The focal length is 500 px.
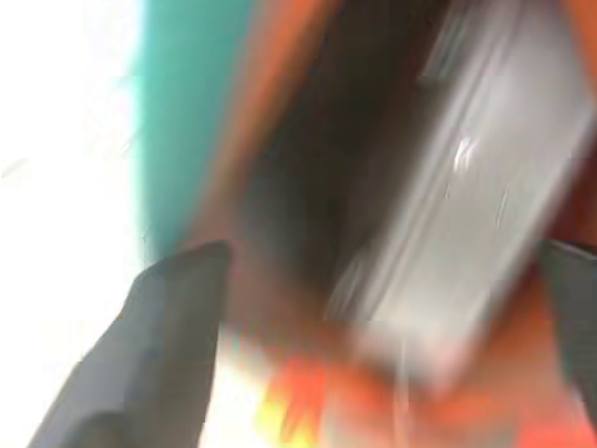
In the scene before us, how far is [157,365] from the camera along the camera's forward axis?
0.067 metres

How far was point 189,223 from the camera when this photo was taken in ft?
0.283

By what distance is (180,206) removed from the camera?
3.32 inches

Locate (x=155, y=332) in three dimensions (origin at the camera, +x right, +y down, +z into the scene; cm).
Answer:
(-1.9, 1.4, 6.8)

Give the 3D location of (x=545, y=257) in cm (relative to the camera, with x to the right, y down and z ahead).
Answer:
(4.9, 0.7, 9.7)

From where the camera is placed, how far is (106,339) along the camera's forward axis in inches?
2.66

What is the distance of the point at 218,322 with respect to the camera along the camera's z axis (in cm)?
8.4

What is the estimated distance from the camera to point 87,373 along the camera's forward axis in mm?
65

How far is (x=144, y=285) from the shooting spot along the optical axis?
7.2 cm

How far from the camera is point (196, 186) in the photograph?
84mm

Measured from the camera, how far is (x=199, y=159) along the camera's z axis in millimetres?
81
